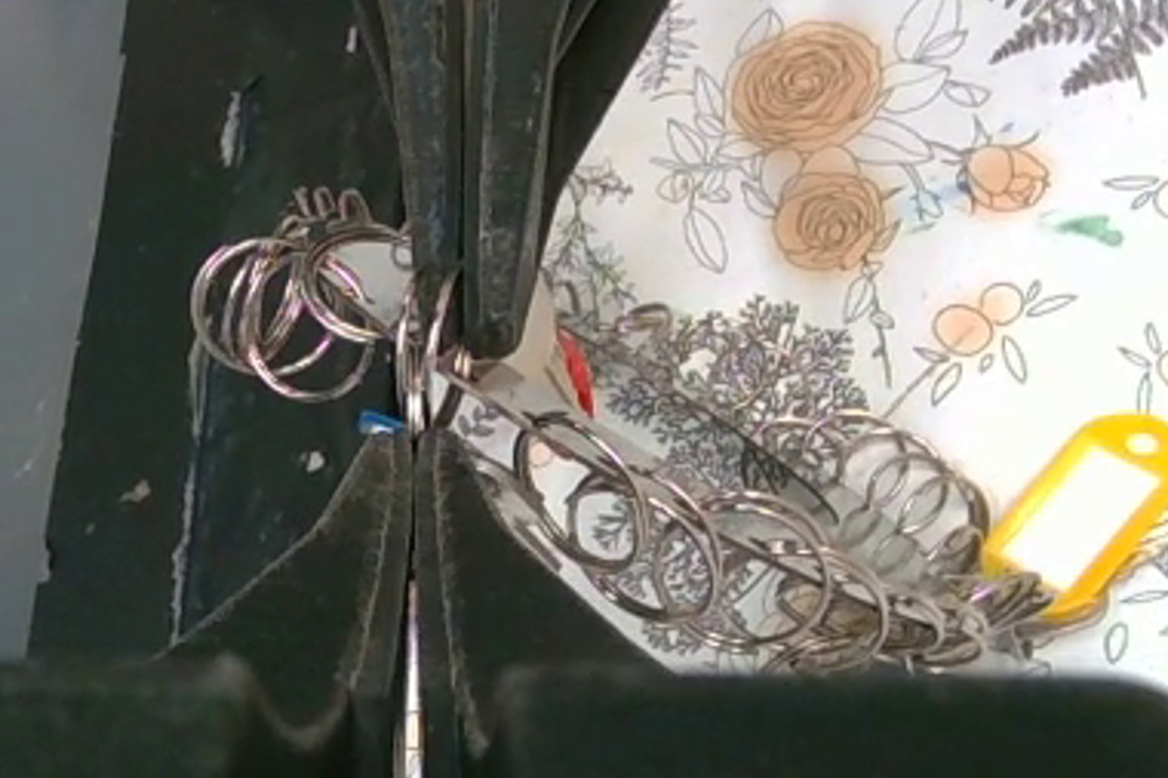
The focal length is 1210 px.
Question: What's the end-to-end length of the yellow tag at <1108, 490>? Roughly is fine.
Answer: Around 39 mm.

